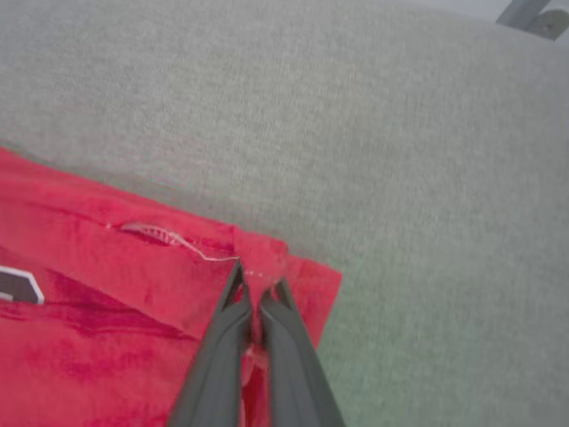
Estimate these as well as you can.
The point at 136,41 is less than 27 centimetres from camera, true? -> yes
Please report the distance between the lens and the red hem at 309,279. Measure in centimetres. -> about 14.8 centimetres
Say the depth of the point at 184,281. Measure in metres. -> about 0.134 metres
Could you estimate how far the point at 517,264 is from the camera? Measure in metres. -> about 0.168 metres
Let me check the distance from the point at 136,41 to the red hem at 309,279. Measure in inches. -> about 7.6 inches
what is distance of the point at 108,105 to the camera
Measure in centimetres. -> about 16.8 centimetres
